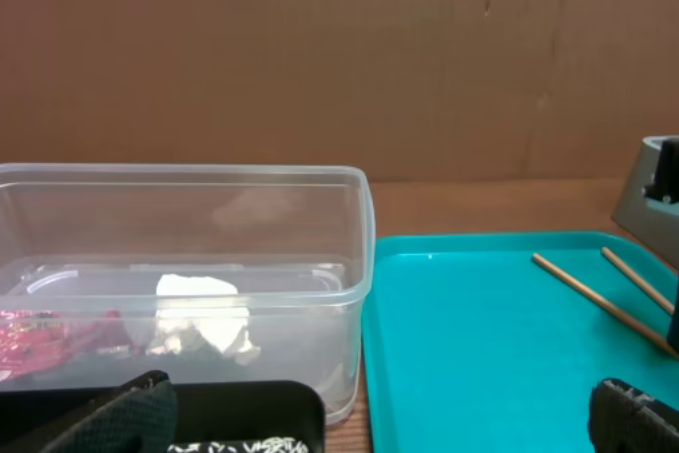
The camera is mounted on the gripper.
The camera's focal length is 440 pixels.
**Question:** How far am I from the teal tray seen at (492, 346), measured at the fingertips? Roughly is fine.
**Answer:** 26 centimeters

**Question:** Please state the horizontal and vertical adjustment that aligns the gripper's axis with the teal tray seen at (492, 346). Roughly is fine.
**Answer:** right: 8 centimeters, down: 15 centimeters

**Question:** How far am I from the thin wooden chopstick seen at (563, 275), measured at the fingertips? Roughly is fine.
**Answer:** 36 centimeters

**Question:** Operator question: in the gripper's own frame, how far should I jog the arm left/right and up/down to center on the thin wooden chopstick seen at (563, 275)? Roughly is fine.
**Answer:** right: 17 centimeters, down: 14 centimeters

